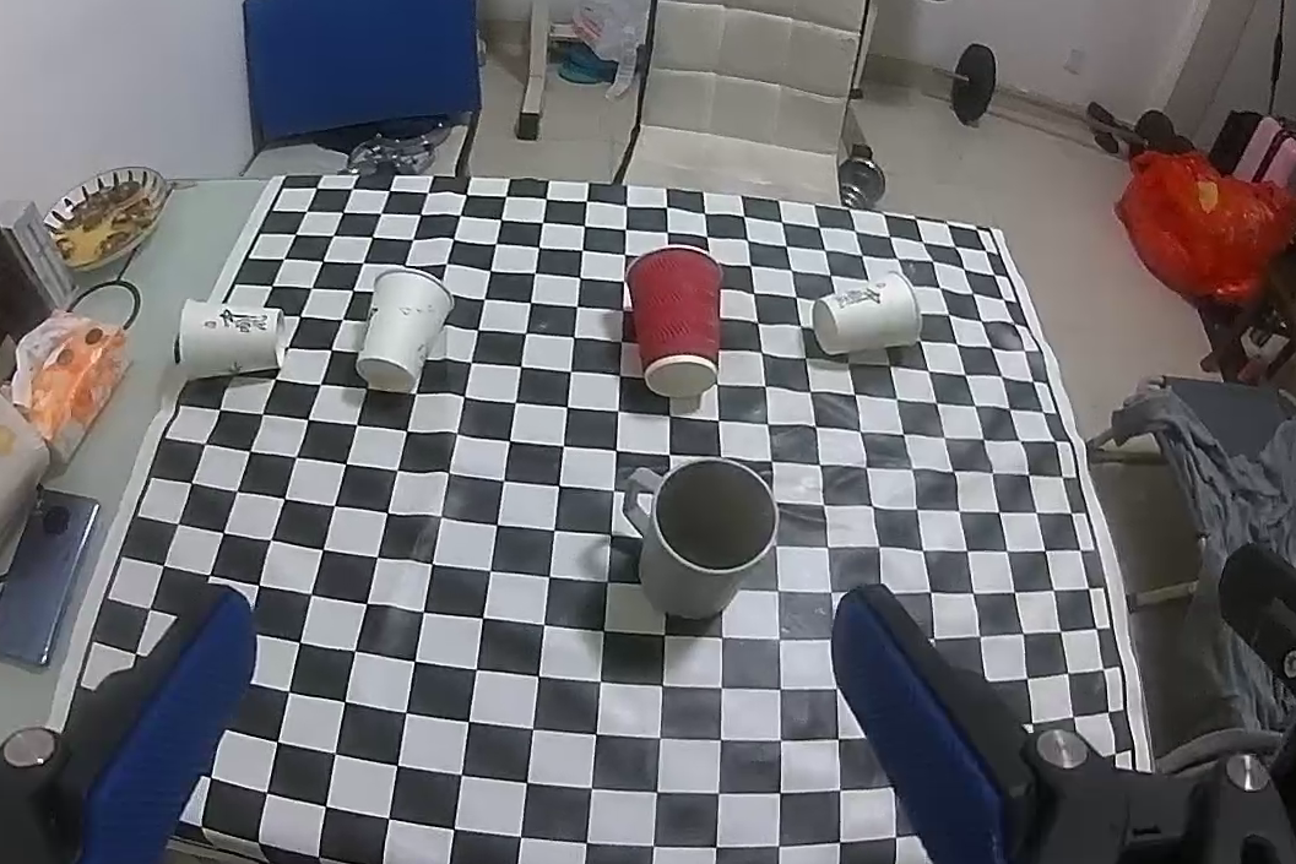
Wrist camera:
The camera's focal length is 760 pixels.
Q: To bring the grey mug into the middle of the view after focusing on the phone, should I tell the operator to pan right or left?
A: Right
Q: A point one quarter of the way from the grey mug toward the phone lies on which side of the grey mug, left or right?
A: Left
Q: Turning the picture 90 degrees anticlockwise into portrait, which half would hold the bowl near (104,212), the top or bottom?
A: Bottom
